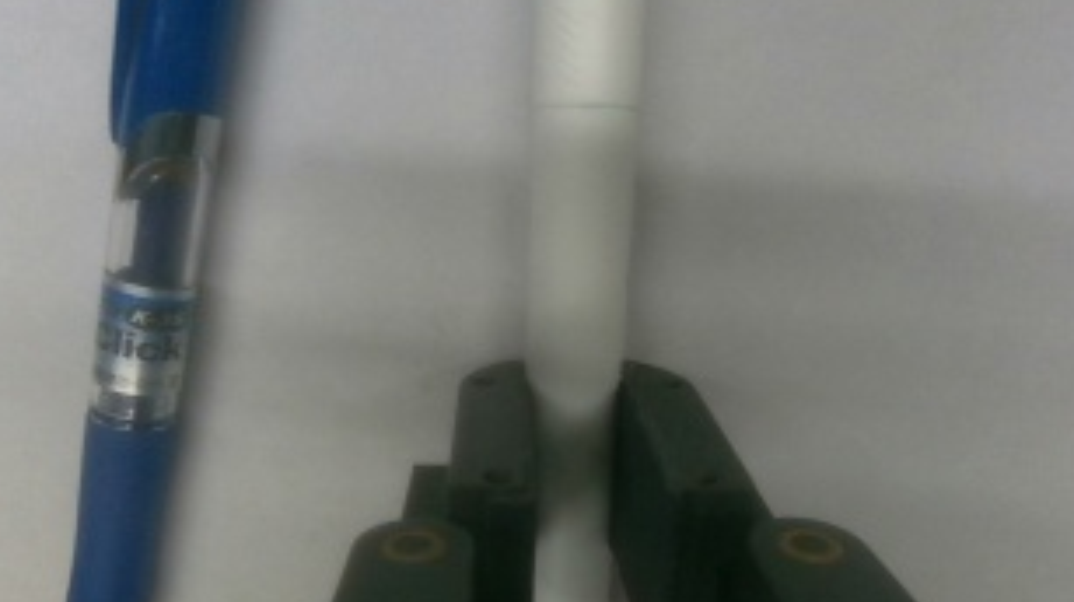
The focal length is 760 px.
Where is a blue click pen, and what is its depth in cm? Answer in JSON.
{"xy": [148, 302], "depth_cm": 10.1}
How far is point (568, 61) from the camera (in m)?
0.076
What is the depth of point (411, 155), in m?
0.102
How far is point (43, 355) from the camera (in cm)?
11.4
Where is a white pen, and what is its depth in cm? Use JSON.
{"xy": [578, 215], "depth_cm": 7.9}
